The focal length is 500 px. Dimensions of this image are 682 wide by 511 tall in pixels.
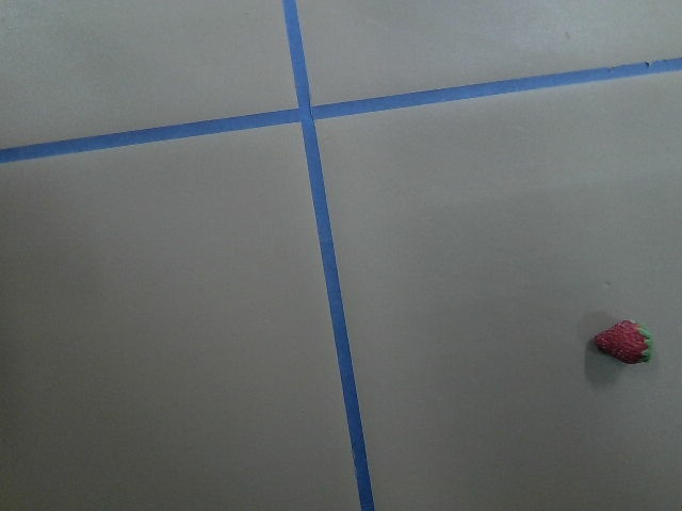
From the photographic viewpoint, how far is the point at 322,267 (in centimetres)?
36.3

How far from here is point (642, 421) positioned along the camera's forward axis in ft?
1.23

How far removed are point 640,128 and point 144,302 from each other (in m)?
0.39

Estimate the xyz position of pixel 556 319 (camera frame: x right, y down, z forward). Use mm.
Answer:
(162, 46, 373)

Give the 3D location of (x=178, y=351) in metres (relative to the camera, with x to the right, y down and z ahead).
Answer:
(-0.117, 0.067, 0.356)

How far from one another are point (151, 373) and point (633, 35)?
44.1 cm

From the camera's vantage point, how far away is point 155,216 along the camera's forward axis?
1.168 feet

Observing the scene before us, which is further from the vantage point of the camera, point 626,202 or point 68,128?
point 626,202

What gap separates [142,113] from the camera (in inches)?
14.03

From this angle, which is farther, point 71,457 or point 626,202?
point 626,202

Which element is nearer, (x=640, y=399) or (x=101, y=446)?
(x=101, y=446)

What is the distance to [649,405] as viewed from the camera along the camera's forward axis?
376 mm

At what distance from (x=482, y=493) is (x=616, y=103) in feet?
1.02

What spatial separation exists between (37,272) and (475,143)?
1.084 ft

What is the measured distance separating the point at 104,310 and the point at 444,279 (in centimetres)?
24.7

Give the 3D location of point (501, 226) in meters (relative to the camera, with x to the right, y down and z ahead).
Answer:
(0.119, -0.024, 0.371)

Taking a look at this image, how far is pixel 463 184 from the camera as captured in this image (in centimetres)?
37.0

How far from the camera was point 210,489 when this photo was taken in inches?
14.02

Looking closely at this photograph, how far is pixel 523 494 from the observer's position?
1.212ft

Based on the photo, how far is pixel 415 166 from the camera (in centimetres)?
36.8

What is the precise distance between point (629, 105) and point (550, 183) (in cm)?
8.7
